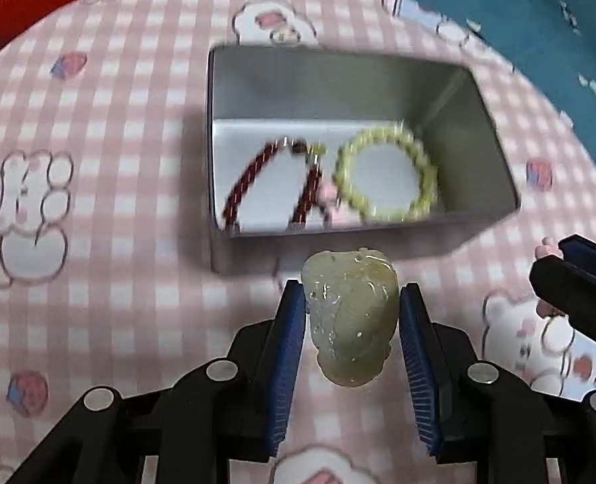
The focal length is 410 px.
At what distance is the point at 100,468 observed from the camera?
0.06 metres

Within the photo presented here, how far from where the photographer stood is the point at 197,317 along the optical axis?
19.8 cm

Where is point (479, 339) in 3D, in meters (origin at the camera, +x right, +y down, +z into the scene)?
(0.104, 0.060, 0.222)

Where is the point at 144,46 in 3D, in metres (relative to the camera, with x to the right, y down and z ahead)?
(-0.107, -0.127, 0.242)

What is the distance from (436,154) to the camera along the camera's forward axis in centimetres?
24.4

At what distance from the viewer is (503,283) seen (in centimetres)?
23.7

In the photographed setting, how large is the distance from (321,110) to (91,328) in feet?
0.58

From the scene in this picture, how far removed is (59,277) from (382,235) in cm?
16.3

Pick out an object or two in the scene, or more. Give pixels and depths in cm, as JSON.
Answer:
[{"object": "pale green pendant", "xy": [349, 323], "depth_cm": 12.0}]

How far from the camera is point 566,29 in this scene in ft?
2.83

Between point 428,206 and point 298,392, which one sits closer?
point 298,392

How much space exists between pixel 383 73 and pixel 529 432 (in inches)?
7.56

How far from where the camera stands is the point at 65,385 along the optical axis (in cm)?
17.2

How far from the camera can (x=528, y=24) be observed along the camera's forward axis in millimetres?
817

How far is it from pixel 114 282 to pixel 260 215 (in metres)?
0.09

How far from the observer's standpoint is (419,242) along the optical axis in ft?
0.64

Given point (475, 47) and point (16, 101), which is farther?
point (475, 47)

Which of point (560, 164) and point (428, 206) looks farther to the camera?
point (560, 164)
